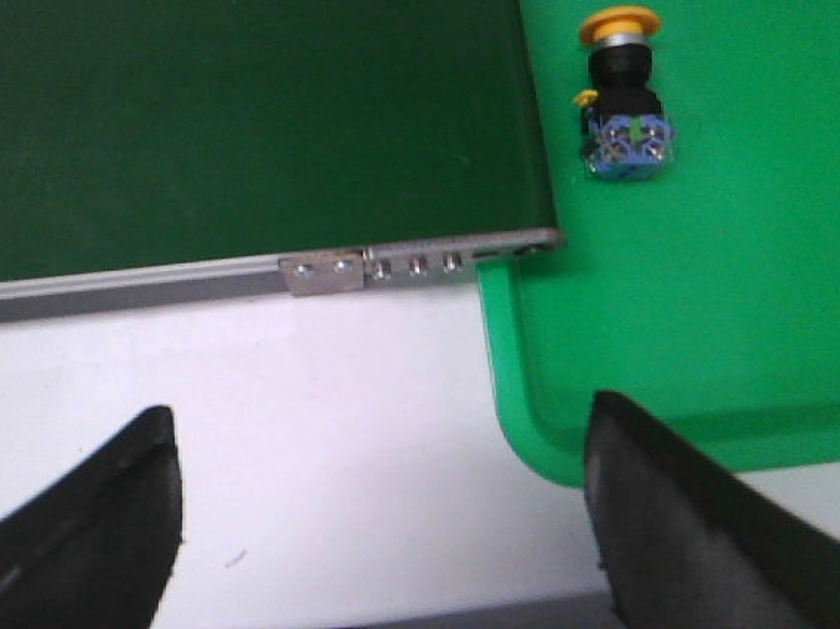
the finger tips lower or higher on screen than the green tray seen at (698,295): lower
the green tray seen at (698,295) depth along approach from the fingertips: 22.0 centimetres
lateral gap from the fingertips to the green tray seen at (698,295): right by 14.6 centimetres
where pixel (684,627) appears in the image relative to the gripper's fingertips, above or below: below
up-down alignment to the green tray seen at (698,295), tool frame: down by 6.7 centimetres
